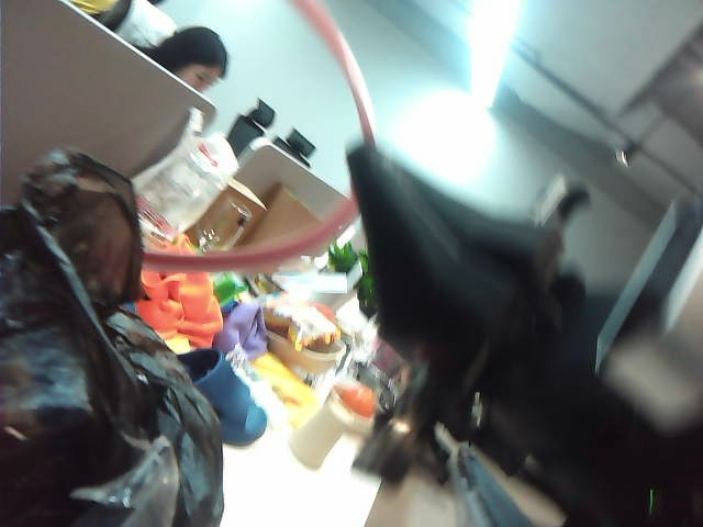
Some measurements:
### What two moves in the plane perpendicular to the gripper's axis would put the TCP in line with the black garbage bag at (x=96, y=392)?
7.0 cm left, 2.6 cm down.

